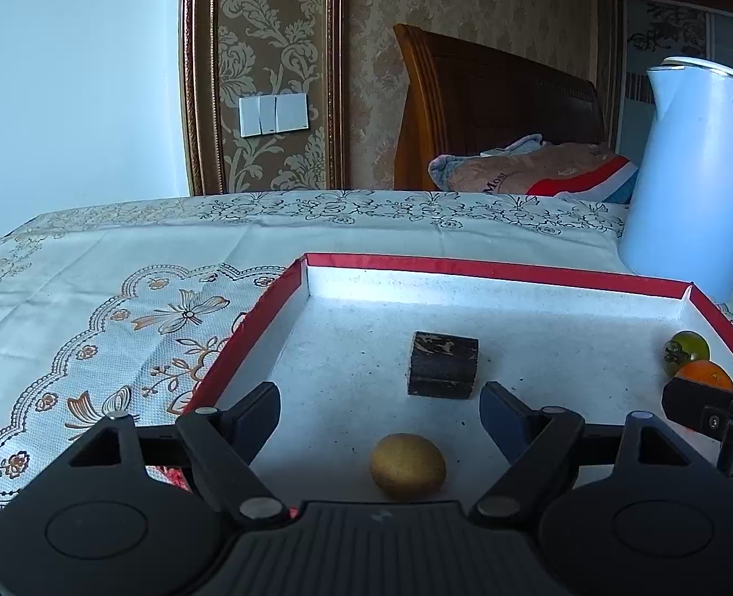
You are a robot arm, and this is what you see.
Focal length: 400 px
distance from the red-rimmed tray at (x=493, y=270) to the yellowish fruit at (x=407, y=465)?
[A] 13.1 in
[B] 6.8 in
[B]
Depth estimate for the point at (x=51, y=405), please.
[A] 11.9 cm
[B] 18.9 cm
[B]
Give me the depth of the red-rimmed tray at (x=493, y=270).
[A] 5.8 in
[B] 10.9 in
[B]
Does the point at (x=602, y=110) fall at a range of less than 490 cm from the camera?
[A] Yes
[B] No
[A]
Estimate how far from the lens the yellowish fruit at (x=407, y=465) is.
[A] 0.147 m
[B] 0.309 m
[A]
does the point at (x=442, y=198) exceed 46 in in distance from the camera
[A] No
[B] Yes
[A]
